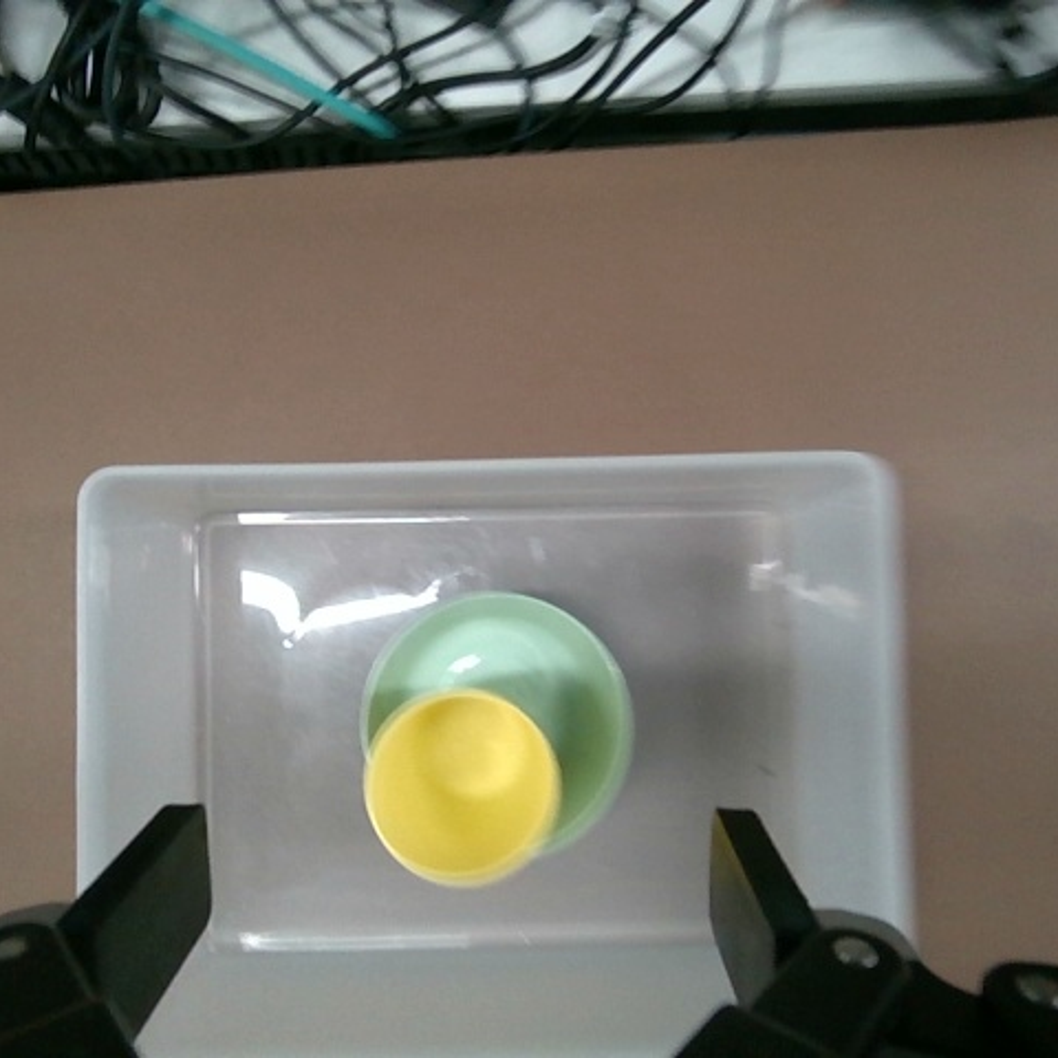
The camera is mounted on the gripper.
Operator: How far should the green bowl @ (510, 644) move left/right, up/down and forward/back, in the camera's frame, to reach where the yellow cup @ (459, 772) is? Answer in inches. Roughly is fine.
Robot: left: 1, down: 2, back: 3
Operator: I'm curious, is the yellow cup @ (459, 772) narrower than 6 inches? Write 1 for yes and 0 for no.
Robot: 1
